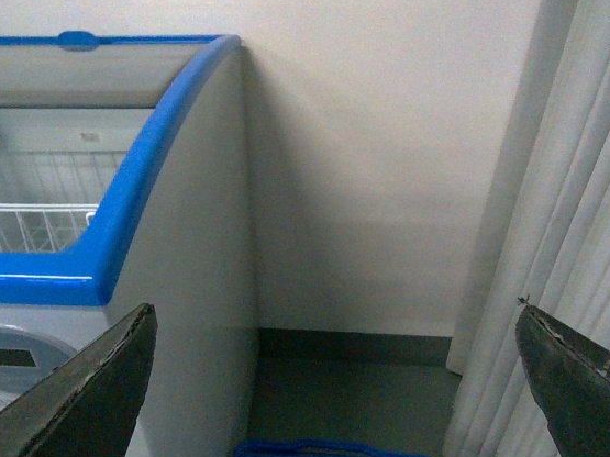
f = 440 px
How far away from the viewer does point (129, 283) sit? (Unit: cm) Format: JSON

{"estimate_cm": 32.9}

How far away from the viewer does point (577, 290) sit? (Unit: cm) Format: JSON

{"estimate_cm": 54.5}

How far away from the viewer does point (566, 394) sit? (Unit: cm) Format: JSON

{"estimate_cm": 8.4}

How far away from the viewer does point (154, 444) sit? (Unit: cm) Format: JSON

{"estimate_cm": 39.6}

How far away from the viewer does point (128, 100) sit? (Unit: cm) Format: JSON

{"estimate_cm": 47.9}

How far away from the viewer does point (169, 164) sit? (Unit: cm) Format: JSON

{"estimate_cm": 40.8}

